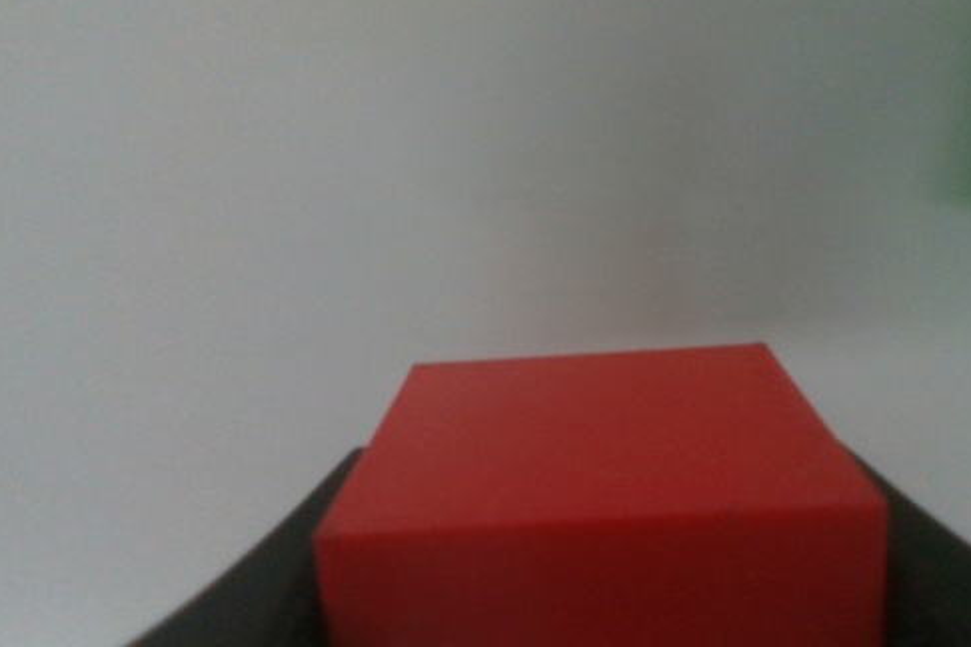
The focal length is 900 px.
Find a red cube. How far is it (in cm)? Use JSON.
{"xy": [598, 488], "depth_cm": 9.5}
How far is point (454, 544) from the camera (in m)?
0.09
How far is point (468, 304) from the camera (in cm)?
17.2
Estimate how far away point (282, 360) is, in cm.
17.4
